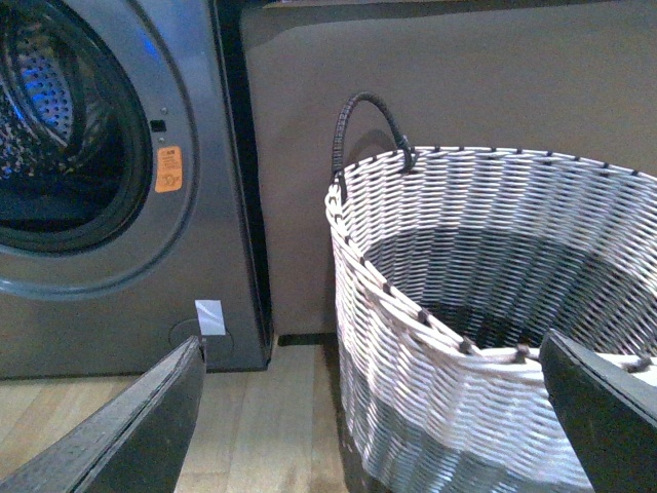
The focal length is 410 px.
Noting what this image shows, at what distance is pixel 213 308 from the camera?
25.85 inches

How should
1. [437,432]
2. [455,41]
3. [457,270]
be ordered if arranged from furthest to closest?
1. [457,270]
2. [455,41]
3. [437,432]

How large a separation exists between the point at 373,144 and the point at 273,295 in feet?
0.976

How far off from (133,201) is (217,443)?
1.296 ft

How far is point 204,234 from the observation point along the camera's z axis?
23.39 inches

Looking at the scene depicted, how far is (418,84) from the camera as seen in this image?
19.21 inches

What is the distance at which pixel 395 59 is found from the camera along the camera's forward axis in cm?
47.3

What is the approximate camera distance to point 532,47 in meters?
0.472

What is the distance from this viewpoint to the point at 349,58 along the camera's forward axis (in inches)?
18.86

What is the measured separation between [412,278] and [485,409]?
367mm

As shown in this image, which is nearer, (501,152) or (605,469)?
(605,469)

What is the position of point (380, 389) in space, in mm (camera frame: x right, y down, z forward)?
(42, 114, 335)

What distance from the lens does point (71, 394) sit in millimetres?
713

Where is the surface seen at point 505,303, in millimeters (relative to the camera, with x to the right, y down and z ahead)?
(276, 81, 636)

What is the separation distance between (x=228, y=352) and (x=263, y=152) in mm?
352

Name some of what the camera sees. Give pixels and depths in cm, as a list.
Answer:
- basket [493,258]: 61.2 cm

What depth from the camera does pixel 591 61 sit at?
477 mm

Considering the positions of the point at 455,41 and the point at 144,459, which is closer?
the point at 144,459
